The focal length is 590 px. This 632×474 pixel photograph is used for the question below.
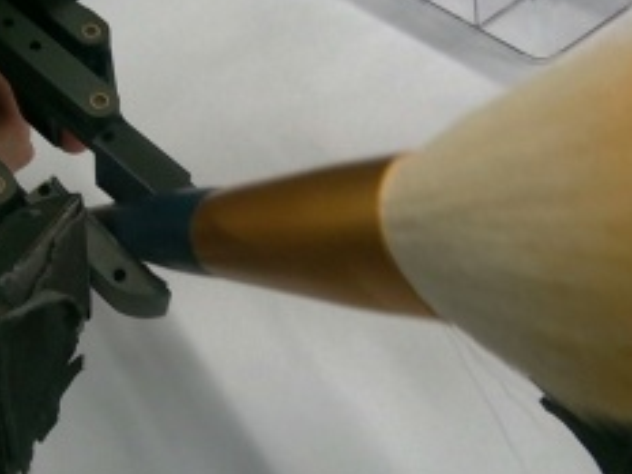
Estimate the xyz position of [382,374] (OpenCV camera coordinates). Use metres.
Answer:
(0.024, 0.050, 0.226)

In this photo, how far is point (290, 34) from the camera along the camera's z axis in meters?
0.352

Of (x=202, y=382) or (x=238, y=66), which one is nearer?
(x=202, y=382)

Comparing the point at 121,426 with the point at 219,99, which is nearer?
the point at 121,426

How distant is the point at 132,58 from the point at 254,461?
10.95 inches

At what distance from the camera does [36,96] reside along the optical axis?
6.16 inches

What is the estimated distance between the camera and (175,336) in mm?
256

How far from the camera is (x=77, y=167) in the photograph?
335mm

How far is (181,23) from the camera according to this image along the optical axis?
0.390 meters

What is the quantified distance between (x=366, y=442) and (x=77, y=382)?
129 mm

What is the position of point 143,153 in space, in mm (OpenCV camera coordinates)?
(-45, -21, 148)

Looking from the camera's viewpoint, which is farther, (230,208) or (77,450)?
(77,450)

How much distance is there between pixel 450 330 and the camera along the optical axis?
0.230 m

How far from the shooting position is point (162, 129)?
0.335 meters

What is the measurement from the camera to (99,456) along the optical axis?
234 millimetres

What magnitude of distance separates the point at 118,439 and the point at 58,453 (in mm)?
28

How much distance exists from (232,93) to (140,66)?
0.083m

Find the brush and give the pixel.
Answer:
(502, 219)
